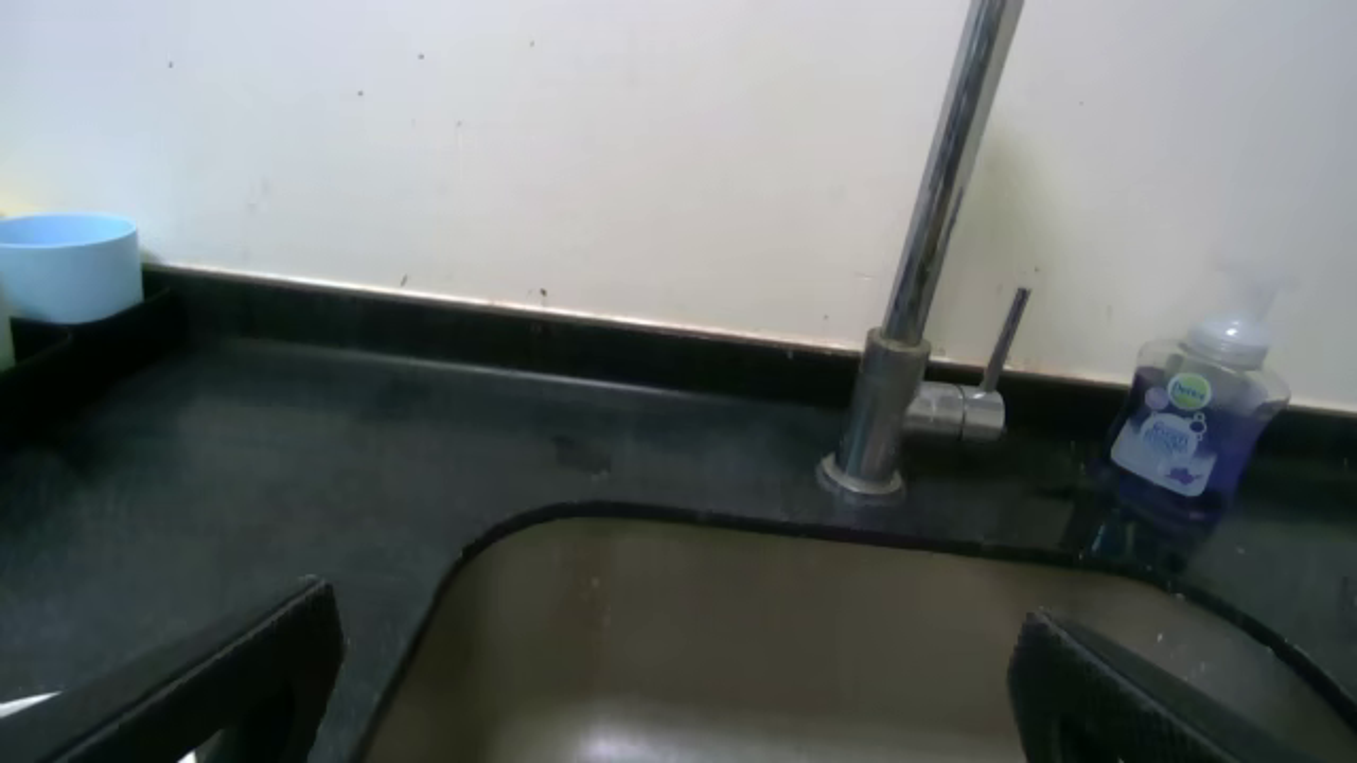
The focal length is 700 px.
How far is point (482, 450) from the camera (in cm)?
42.3
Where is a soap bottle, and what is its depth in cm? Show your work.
Location: (1203, 403)
Opposite edges: (1137, 511), (1247, 316)
Size in the image = √((1247 − 1137)² + (511 − 316)²) = 224 px
True size ≈ 13.6 cm
Distance from the camera = focal length × true size / size in the image = 700 × 13.6 / 224 = 42.5 cm
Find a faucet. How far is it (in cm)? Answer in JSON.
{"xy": [906, 403], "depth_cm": 40.1}
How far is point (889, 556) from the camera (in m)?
0.397
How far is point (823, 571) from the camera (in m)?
0.402
